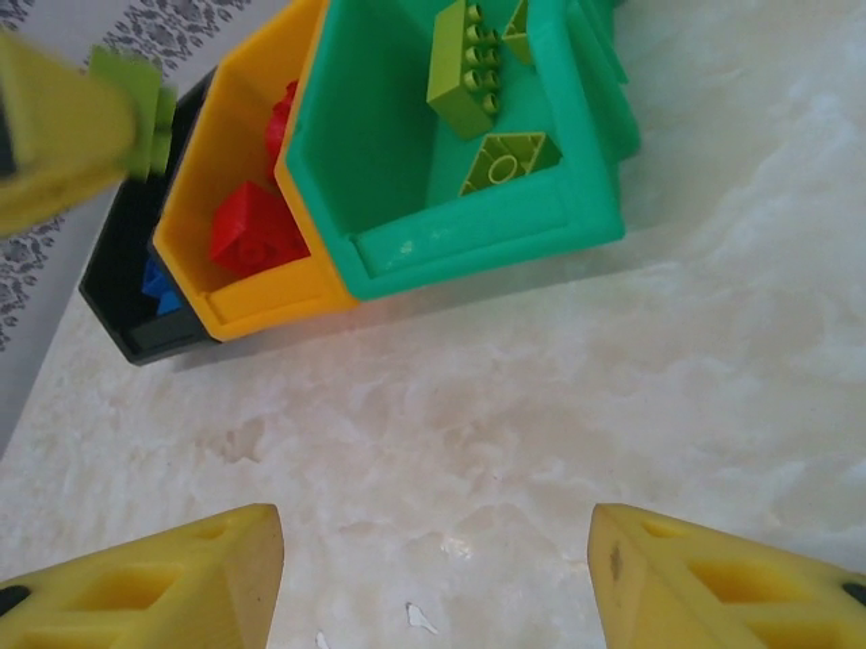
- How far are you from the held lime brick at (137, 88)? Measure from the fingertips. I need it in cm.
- 15.7 cm.
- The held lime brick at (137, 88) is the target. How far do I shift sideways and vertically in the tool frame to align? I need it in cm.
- 9.0 cm to the left and 6.9 cm up.
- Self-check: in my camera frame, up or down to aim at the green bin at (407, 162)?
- Up.
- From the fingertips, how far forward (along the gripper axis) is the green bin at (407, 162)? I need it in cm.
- 20.8 cm.
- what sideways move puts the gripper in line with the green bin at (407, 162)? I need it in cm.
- 1.2 cm to the left.
